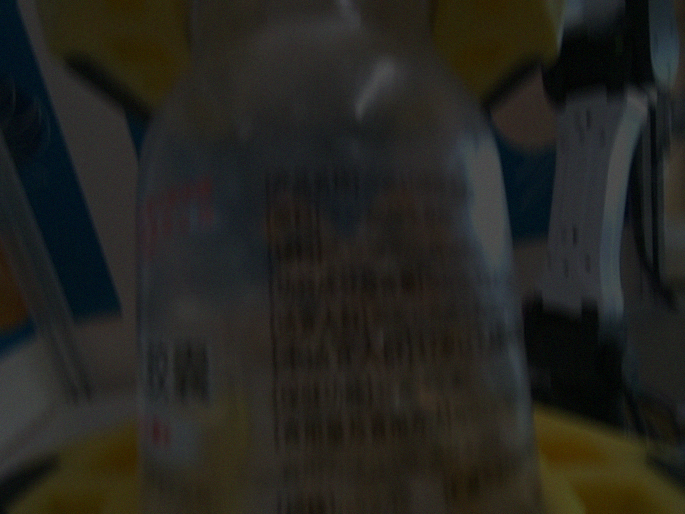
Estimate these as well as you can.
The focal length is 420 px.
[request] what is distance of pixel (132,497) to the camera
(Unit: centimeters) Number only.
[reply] 5.5
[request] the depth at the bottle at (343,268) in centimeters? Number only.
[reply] 5.0
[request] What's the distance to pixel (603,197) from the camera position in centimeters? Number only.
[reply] 35.2
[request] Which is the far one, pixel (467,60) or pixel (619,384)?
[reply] pixel (619,384)
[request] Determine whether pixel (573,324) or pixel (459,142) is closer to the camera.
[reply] pixel (459,142)
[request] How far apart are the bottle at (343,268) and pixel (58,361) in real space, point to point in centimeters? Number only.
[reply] 89.0
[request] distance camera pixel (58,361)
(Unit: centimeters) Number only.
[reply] 75.1
